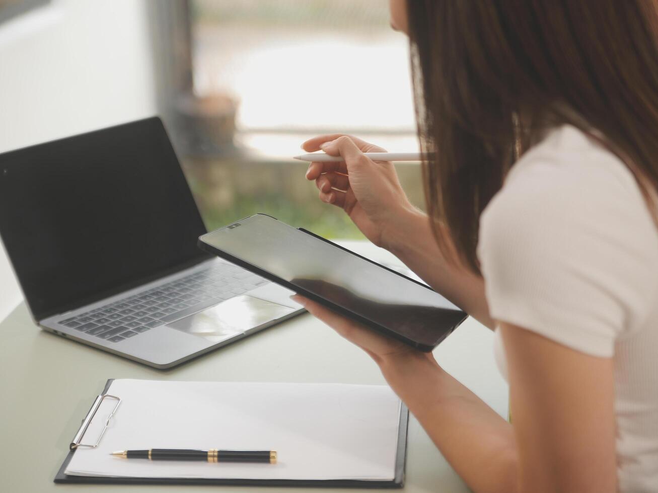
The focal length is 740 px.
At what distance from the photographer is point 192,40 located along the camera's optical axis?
2672mm

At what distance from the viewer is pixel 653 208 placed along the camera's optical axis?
0.52 m

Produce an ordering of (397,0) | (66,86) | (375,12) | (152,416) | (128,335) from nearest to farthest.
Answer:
(397,0) < (152,416) < (128,335) < (66,86) < (375,12)

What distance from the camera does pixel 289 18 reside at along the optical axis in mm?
2642

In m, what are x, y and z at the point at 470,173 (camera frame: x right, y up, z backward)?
(0.11, 0.06, -0.58)

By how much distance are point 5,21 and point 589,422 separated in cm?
133

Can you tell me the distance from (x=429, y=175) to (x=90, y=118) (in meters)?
1.47

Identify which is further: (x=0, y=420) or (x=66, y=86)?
(x=66, y=86)

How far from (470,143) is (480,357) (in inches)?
13.6

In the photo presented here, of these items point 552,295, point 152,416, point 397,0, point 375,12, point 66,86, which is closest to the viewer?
point 552,295

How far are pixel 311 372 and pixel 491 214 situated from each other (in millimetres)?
363

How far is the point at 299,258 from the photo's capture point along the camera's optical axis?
82cm

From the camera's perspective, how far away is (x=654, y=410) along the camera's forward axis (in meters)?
0.56

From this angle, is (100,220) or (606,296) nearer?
(606,296)

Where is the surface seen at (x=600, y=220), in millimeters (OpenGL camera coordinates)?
(179, 17, -488)

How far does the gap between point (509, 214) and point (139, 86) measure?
219cm

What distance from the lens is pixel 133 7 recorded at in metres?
2.44

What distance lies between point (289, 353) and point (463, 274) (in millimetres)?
215

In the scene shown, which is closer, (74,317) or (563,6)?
(563,6)

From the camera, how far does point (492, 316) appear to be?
514 mm

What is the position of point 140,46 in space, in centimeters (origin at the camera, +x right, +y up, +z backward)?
(-65, 69, -251)

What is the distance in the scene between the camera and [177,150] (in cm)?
282

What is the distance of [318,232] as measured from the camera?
2.77 meters
